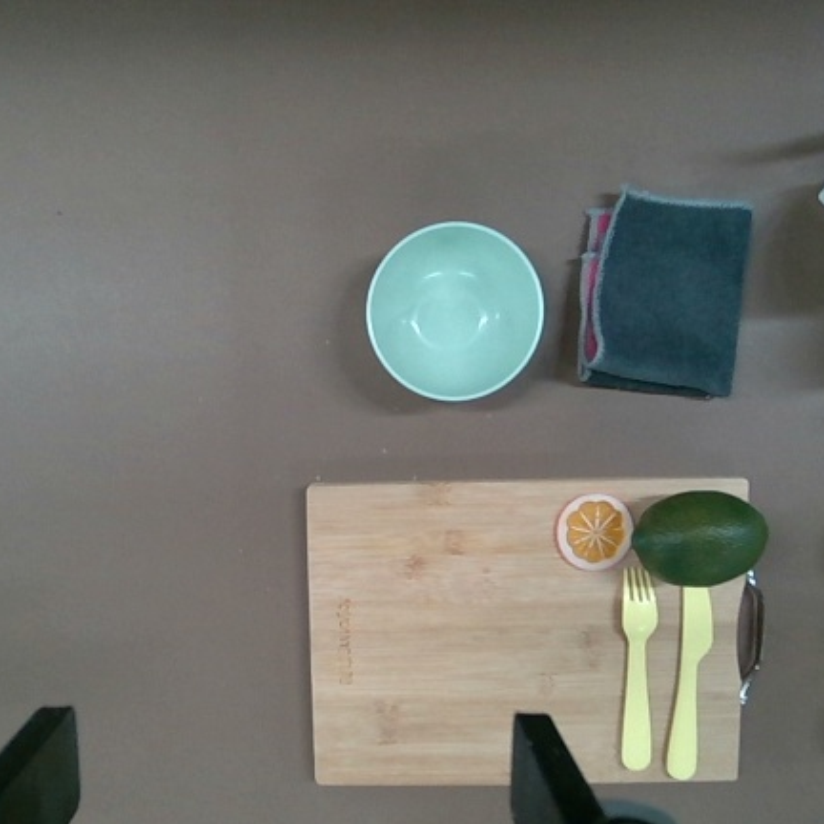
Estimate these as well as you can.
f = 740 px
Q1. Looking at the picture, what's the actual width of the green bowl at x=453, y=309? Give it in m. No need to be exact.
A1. ~0.12 meters.

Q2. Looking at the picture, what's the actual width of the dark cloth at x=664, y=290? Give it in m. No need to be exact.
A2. ~0.12 meters.

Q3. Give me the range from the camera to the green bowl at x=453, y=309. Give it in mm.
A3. ~539 millimeters.

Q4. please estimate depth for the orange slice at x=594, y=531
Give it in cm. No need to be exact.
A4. ~55 centimeters.

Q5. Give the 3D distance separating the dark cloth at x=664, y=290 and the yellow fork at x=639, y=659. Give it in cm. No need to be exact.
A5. ~27 centimeters.

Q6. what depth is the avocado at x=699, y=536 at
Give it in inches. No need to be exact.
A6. ~19 inches.

